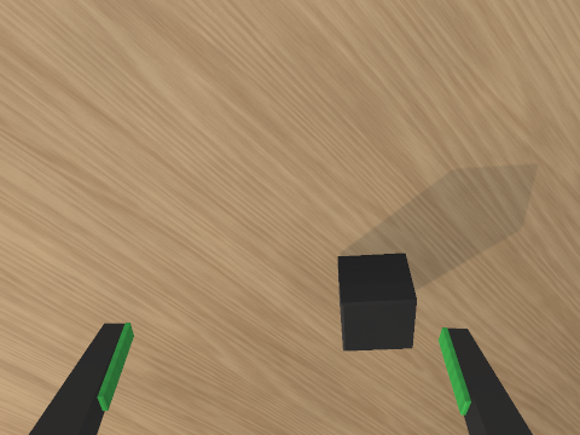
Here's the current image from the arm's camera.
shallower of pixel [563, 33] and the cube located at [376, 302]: pixel [563, 33]
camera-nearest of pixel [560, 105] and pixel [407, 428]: pixel [560, 105]
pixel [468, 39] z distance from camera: 16.1 cm
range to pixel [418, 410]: 29.4 cm
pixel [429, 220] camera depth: 20.7 cm
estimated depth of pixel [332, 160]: 19.1 cm
